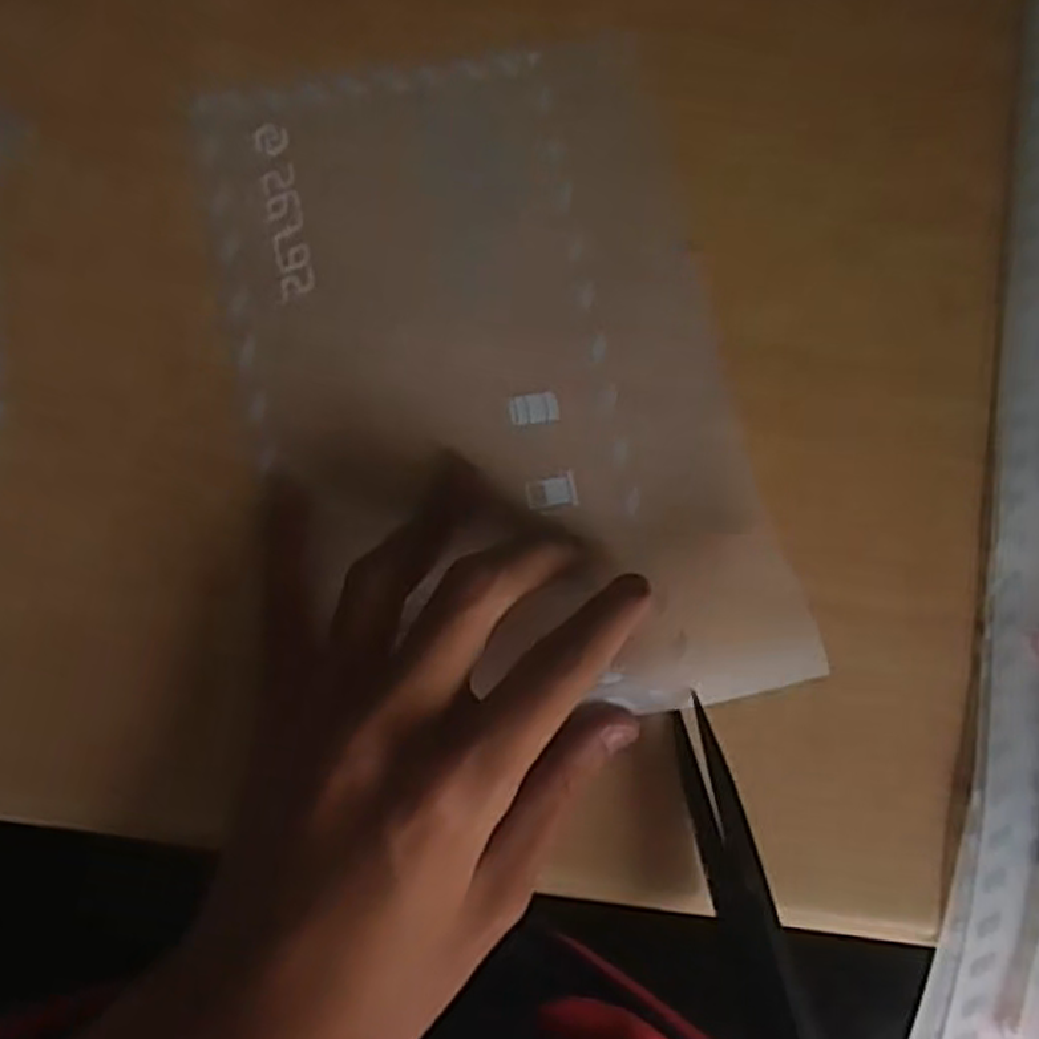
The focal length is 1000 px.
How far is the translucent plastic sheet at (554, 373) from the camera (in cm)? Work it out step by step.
Edge pixels: (427, 67), (635, 713)
True size: about 19.4 cm
Apparent size = sqrt((635 - 427)^2 + (713 - 67)^2) = 679 px
Depth = focal length * true size / apparent size = 1000 * 19.4 / 679 = 28.6 cm
